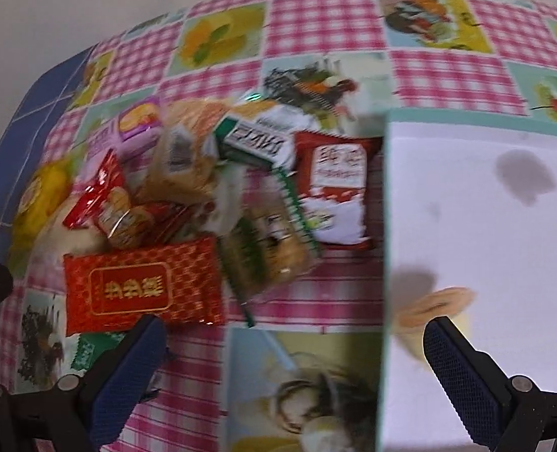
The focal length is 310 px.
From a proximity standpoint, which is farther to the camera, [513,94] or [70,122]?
[70,122]

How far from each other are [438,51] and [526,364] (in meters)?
0.280

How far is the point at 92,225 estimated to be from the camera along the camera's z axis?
187 millimetres

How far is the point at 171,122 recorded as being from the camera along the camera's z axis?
8.49 inches

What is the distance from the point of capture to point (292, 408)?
162mm

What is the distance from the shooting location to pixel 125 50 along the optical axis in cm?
36.6

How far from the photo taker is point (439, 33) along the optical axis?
247 mm

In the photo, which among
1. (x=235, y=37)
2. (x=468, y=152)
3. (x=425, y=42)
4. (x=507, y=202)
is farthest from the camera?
(x=235, y=37)

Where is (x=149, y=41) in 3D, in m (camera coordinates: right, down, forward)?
(-0.185, -0.260, 0.354)

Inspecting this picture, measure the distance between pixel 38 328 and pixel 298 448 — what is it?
262 millimetres

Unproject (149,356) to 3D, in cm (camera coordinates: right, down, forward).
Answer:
(-4.3, 4.4, 9.1)

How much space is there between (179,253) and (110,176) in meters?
0.076

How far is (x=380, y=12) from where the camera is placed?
0.272 meters

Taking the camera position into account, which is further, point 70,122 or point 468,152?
point 70,122

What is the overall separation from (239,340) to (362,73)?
23.8 centimetres

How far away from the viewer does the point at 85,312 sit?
175 mm

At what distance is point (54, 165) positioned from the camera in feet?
0.836

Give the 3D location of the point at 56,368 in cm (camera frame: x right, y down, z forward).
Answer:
(-20.3, 12.8, 20.7)

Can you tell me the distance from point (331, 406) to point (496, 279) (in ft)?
0.418

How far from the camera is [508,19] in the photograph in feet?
0.777

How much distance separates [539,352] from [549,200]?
0.110 metres

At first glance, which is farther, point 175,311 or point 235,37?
point 235,37

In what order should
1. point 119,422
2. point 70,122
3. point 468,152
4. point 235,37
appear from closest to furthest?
point 119,422 < point 468,152 < point 235,37 < point 70,122
